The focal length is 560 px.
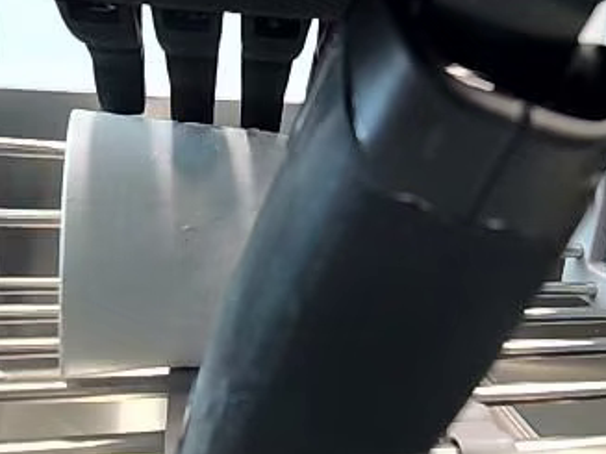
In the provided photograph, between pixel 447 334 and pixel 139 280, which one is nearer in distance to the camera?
pixel 447 334

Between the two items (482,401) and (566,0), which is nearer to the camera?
(566,0)

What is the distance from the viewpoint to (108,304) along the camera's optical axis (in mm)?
127

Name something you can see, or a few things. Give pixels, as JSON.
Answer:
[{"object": "white cup", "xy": [152, 247]}]

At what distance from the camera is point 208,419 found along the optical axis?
7.4cm

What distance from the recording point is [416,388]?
6.3cm

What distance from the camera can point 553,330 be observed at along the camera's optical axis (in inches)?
9.36

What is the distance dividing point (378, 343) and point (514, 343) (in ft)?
0.579

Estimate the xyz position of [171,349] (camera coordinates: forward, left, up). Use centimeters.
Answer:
(13.3, 3.1, -2.8)

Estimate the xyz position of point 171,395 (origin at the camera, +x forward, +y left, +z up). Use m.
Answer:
(0.139, 0.032, -0.040)

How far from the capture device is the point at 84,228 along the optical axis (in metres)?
0.123

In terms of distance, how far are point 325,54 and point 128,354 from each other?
96 mm

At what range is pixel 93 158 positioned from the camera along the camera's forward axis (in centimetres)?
12.3

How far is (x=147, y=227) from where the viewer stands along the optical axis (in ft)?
0.412

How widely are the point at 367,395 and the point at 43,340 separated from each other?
0.566 ft

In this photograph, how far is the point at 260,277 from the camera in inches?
2.47

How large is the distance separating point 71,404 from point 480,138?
15.9cm

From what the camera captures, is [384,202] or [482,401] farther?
[482,401]
